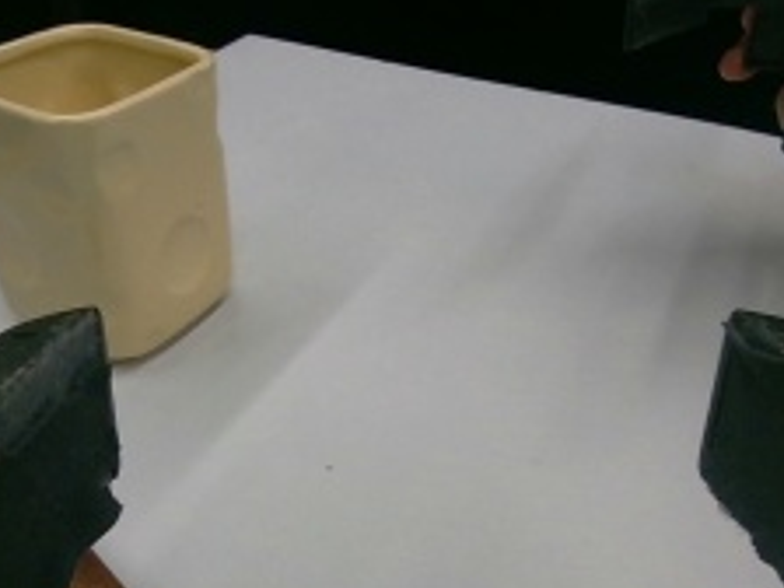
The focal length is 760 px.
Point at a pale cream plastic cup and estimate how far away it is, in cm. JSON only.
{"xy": [103, 155], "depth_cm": 25.6}
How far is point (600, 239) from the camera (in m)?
0.407
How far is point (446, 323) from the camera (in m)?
0.350
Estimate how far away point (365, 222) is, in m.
0.414
